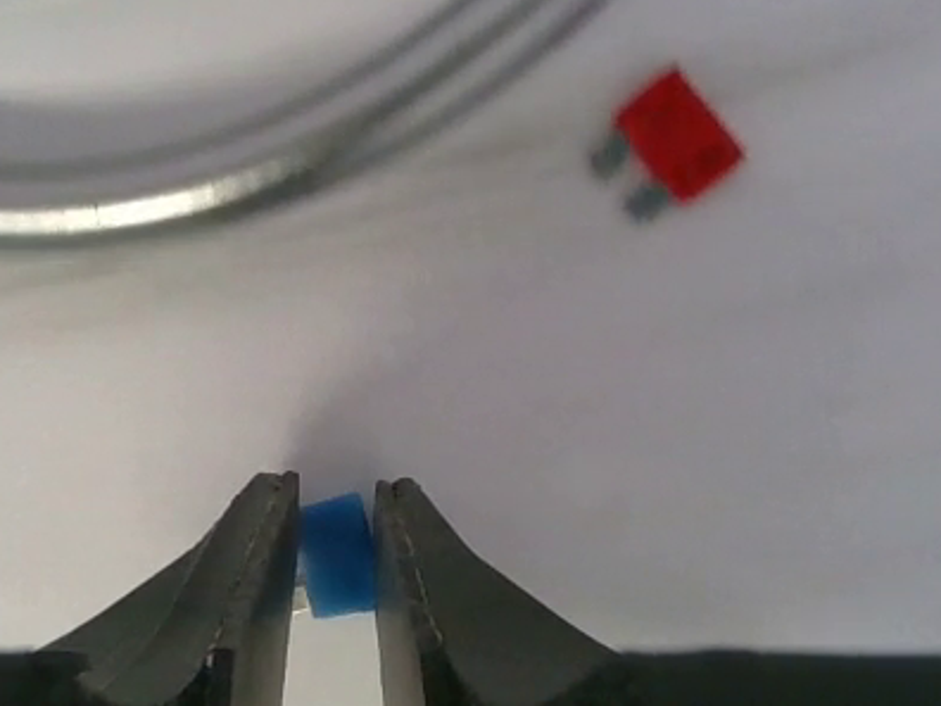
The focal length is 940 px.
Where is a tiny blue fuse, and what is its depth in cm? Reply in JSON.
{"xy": [338, 557], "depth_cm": 14.1}
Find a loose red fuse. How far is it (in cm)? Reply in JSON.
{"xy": [678, 131], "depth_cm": 13.7}
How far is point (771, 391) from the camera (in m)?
0.141
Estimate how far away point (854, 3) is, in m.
0.135
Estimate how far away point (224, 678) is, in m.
0.073
